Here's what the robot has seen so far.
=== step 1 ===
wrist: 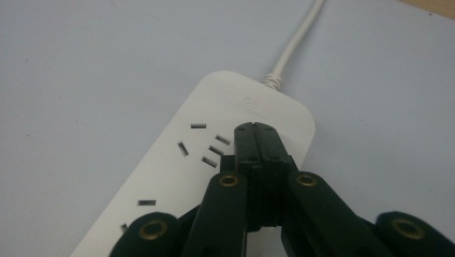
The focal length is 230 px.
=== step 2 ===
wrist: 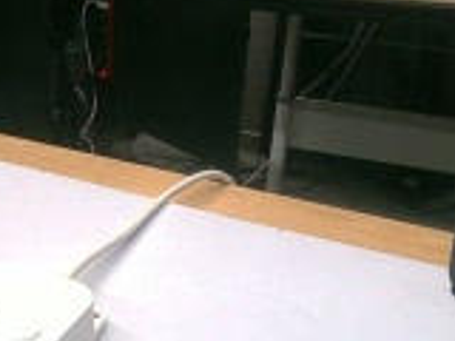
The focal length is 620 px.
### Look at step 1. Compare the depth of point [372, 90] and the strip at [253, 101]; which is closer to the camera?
strip at [253, 101]

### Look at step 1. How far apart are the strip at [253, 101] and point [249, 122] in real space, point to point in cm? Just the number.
1.4

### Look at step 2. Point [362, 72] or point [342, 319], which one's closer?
point [342, 319]

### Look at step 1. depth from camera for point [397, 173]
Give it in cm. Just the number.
14.7

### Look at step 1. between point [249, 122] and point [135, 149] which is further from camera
point [135, 149]

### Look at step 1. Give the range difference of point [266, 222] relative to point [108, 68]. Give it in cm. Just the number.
-9.1

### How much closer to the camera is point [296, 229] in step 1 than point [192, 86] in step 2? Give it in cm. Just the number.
204.5

